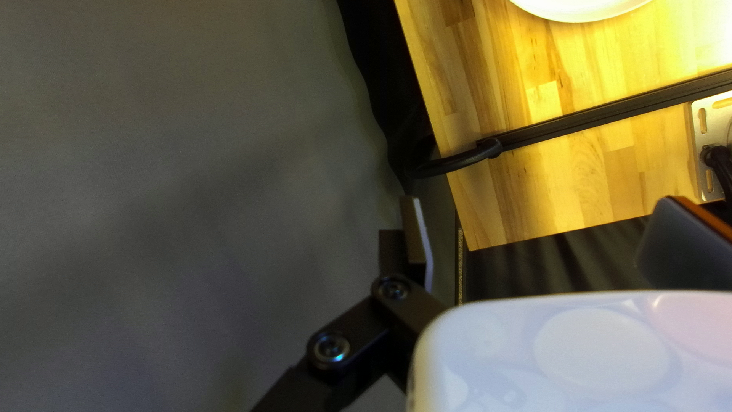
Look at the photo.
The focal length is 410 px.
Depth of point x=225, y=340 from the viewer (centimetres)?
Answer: 29.3 centimetres from the camera.
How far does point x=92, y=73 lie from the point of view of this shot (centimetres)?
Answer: I'd say 25.3 centimetres.
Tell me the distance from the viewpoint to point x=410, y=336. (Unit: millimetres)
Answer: Somewhere near 94 millimetres.
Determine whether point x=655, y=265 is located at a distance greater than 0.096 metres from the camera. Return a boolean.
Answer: true
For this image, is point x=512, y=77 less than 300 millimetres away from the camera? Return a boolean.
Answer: false
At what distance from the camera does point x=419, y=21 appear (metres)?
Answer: I'd estimate 0.488 metres.
